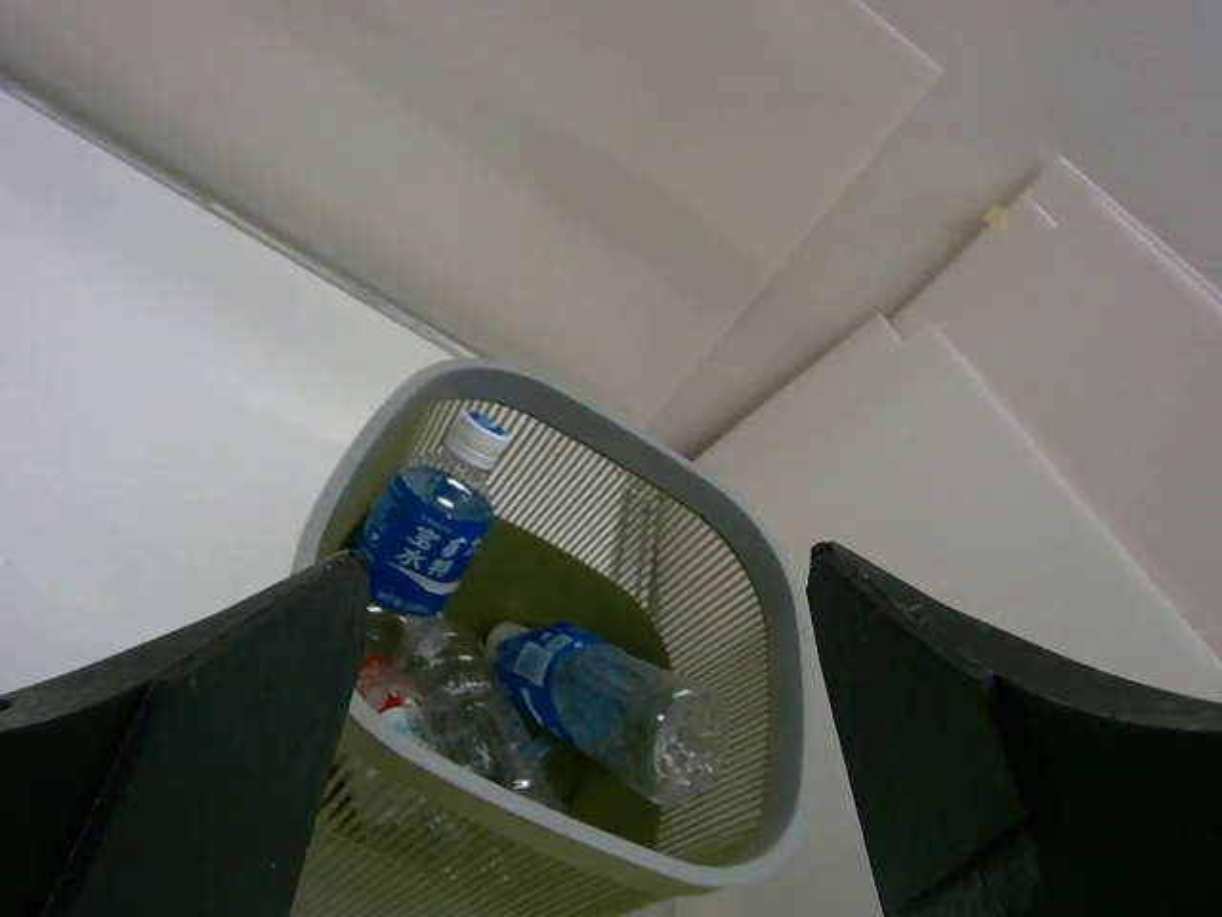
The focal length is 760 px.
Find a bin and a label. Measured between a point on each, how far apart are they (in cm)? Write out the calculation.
Bin: pixel (608, 516), depth ≈ 47.6 cm
Label: pixel (527, 658), depth ≈ 46.1 cm
Offset in the image plane ≈ 9.9 cm
Depth offset = 47.6 − 46.1 = 1.5 cm
Total distance = √(offset in the image plane² + depth offset²) = √(9.9² + 1.5²) = 10.0 cm
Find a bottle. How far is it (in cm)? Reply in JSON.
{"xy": [634, 715], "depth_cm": 38.5}
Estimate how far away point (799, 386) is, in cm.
90.3
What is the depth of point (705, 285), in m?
0.868
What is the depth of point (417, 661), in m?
0.456
